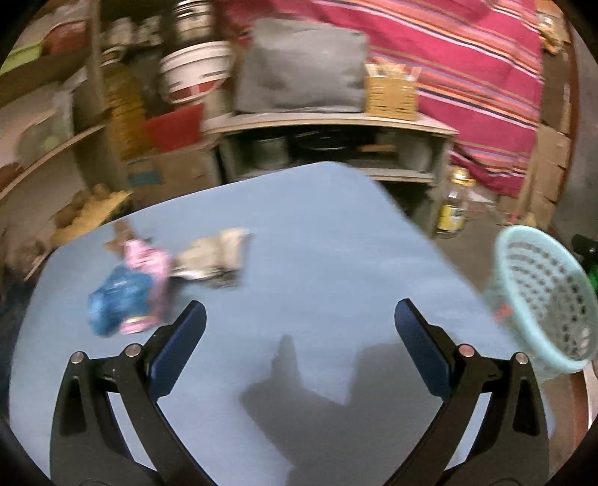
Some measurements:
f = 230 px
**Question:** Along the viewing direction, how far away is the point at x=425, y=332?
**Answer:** 7.7 cm

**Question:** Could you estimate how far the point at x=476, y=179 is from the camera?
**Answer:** 103.2 cm

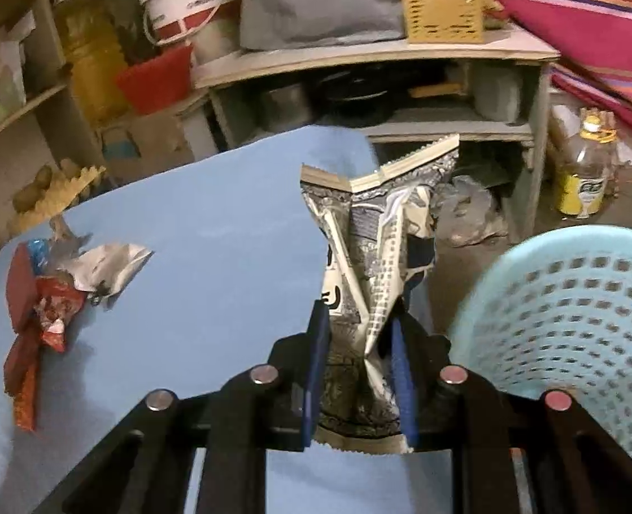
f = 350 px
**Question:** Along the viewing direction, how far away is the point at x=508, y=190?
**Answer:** 86.3 cm

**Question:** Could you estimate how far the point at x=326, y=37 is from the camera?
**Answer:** 67.4 cm

